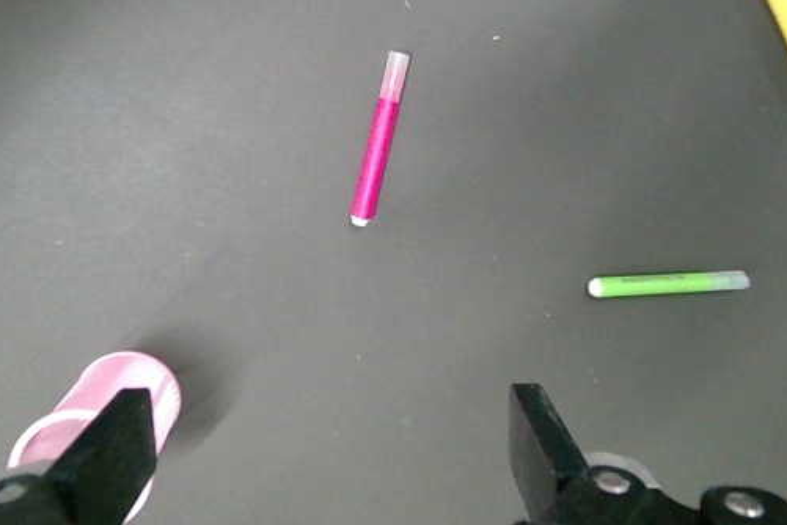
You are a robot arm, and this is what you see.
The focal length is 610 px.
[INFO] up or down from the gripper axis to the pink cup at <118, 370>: down
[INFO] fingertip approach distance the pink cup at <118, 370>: 28.4 centimeters
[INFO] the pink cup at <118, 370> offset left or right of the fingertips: left 18.1 centimeters
